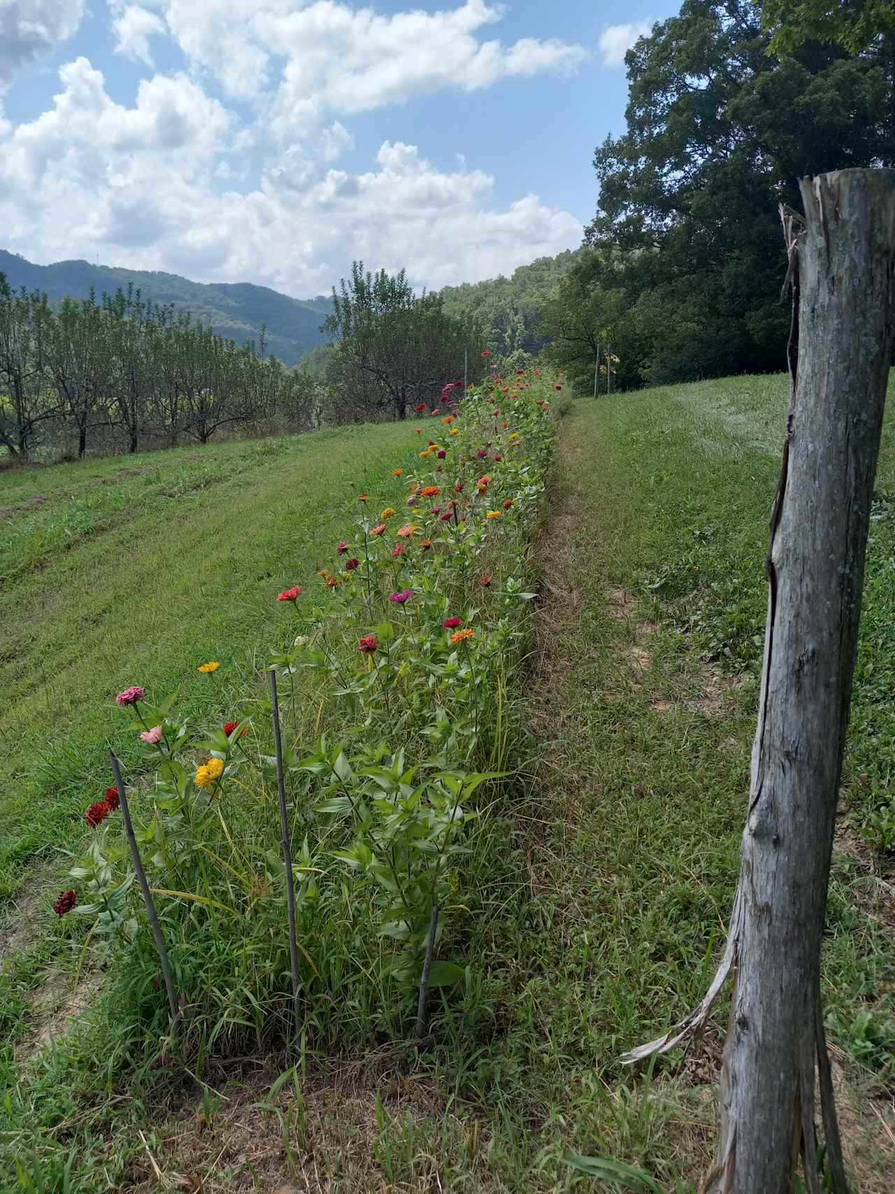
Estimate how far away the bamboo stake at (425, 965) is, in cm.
171.1
